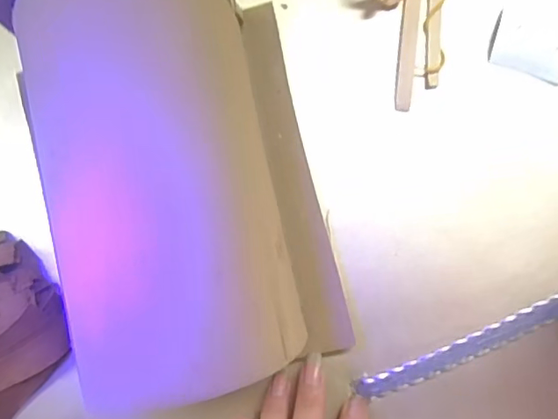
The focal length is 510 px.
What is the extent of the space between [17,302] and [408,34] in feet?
0.91

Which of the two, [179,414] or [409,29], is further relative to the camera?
[409,29]

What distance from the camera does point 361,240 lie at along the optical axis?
30.8 centimetres

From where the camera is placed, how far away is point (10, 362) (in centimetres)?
26.6

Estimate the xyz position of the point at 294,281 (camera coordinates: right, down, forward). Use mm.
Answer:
(7, 41, 290)

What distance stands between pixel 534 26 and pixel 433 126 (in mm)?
80

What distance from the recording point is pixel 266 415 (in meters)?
0.28

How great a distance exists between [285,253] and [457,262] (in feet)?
0.32

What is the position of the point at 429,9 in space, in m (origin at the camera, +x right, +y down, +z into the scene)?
(0.085, -0.117, 0.323)

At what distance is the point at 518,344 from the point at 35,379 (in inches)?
10.86

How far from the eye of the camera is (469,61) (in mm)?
322

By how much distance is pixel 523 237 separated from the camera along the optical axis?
311 millimetres

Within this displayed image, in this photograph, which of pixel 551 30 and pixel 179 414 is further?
pixel 551 30

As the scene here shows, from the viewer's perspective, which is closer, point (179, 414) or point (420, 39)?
point (179, 414)

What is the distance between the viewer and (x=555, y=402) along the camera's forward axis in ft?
1.00

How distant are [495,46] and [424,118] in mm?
58

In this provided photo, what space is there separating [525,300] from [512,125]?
0.325 ft

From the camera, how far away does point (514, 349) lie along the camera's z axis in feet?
1.02

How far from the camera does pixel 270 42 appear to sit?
1.010 feet

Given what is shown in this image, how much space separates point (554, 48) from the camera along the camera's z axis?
1.064 feet

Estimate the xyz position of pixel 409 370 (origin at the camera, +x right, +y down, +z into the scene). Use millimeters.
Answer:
(70, 90, 297)
